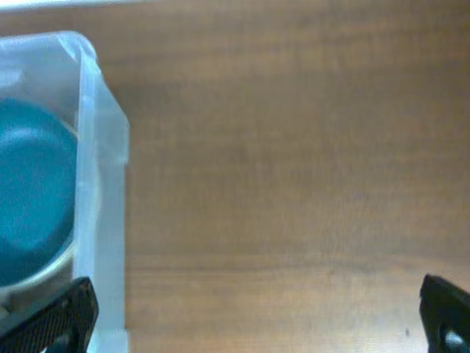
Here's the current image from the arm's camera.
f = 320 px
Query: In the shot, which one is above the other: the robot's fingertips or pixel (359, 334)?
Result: The robot's fingertips
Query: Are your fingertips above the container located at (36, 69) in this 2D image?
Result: No
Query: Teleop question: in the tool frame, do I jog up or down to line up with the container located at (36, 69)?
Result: Up
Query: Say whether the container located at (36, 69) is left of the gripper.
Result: Yes
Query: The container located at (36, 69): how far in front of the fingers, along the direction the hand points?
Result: 28.0 cm
